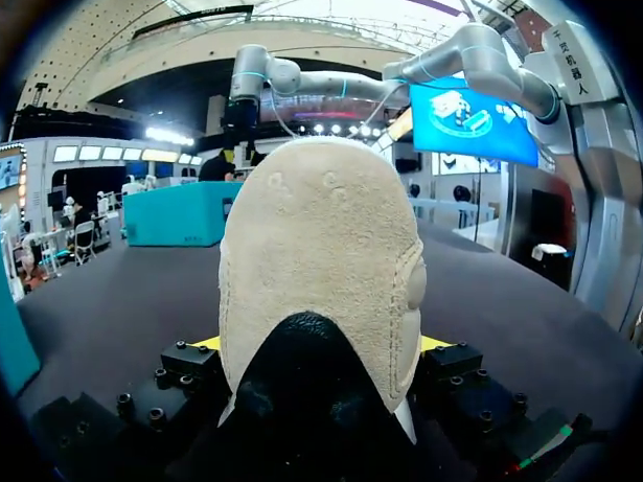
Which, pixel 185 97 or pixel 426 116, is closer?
pixel 426 116

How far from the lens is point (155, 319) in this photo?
166mm

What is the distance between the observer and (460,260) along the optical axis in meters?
0.342

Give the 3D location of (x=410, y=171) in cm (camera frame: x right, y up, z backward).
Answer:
(230.3, 181.1, -524.4)

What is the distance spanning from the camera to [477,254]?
0.374 m

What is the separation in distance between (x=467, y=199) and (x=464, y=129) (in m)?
2.333

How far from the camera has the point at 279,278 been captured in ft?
0.198

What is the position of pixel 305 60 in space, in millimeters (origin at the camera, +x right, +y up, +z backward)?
(-378, 4298, -3939)

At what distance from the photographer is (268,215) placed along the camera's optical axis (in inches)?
2.50

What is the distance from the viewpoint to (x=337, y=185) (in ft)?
0.204

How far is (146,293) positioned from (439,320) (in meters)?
0.341

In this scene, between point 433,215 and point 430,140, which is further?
point 433,215

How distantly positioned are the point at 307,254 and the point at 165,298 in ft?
0.803

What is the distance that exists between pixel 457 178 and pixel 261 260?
442.1 cm

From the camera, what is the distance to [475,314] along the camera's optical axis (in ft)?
0.589

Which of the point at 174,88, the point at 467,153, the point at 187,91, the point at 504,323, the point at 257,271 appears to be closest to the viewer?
the point at 257,271

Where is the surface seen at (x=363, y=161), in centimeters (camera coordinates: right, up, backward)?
(1.3, 2.4, -6.3)

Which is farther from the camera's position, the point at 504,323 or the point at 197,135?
the point at 197,135

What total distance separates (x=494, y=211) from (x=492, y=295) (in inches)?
102.16

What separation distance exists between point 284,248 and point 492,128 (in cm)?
181.4

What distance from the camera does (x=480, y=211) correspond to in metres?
2.114

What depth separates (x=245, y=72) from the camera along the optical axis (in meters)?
0.470

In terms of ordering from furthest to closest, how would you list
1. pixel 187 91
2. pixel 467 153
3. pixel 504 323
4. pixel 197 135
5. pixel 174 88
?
pixel 197 135 → pixel 187 91 → pixel 174 88 → pixel 467 153 → pixel 504 323
